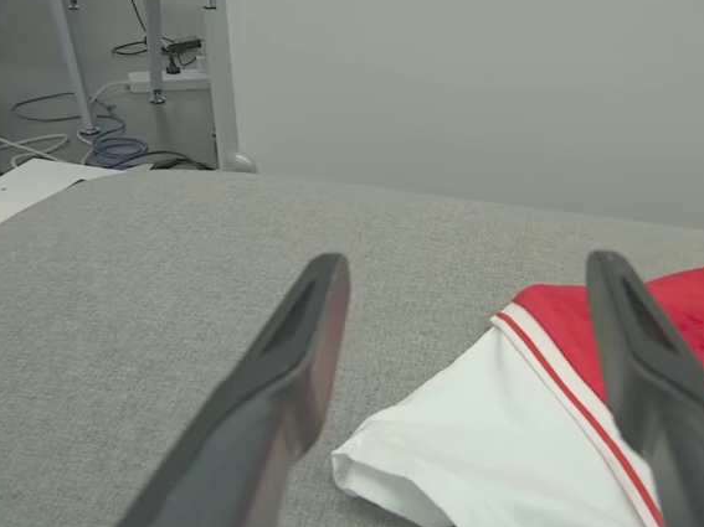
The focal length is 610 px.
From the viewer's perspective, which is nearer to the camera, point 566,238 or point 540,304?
point 540,304

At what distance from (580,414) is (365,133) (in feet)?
1.710

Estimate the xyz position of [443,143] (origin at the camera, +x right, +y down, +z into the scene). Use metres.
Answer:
(0.108, -0.143, 0.699)

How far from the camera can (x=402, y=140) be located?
28.16 inches

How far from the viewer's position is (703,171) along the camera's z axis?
2.010 feet

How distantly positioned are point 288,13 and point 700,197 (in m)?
0.509

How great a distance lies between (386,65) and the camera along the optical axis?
2.198 ft

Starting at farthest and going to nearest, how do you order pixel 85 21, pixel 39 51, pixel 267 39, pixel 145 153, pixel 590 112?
pixel 85 21, pixel 39 51, pixel 145 153, pixel 267 39, pixel 590 112

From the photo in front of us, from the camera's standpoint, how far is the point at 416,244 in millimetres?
399

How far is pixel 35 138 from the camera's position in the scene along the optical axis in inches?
57.60

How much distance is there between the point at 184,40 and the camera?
1.982 m

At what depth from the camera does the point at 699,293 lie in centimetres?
28.3

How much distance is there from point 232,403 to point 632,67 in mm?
627

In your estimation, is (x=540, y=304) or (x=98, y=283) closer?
(x=540, y=304)

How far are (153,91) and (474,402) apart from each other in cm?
159.9

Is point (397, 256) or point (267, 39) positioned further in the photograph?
point (267, 39)

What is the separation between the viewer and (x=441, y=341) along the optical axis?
12.40 inches

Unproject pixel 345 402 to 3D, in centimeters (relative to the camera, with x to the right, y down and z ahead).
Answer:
(-0.2, 6.3, 28.4)

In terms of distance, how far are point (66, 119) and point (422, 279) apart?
1446 millimetres

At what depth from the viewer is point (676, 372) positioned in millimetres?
74

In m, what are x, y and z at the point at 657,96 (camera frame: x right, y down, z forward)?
(0.319, -0.177, 0.587)

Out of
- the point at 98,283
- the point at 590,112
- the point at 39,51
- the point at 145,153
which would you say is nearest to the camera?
the point at 98,283

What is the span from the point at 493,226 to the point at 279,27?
0.403 meters
